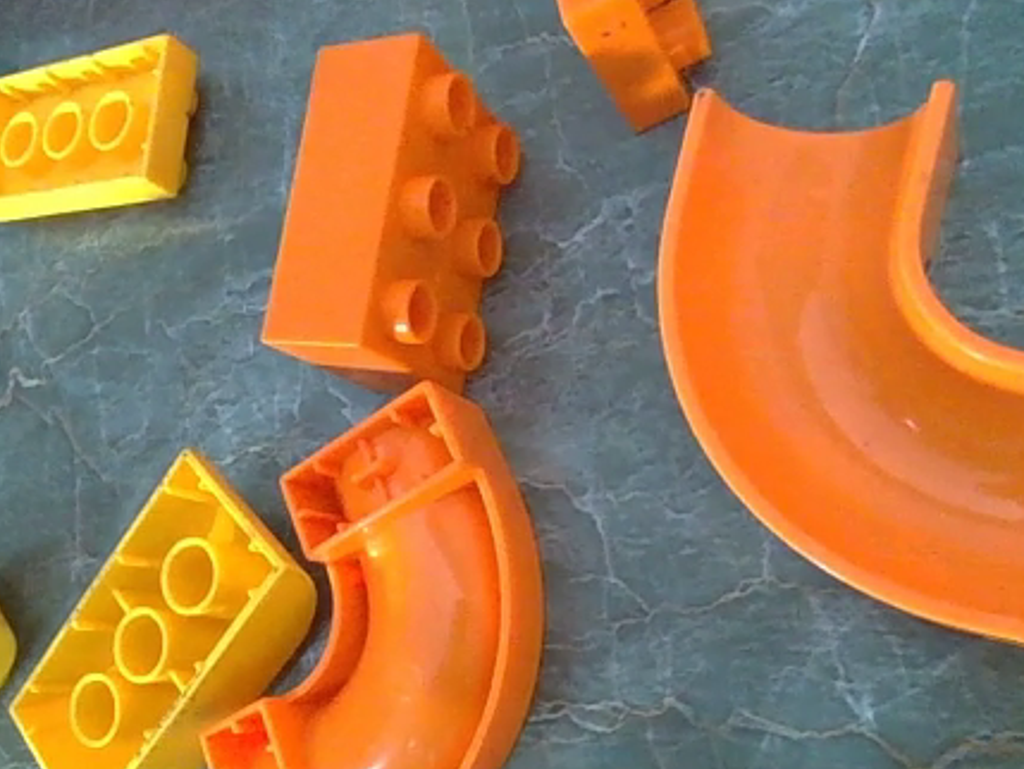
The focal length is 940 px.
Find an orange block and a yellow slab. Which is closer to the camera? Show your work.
Orange block: at (392, 235), depth ≈ 13.7 cm
Yellow slab: at (196, 610), depth ≈ 15.7 cm
Comparison: 13.7 < 15.7
Closer to the camera: orange block
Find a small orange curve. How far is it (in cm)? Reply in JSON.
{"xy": [970, 478], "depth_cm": 11.1}
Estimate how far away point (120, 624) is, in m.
0.166
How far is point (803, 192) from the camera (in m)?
0.124
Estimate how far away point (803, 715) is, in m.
0.127
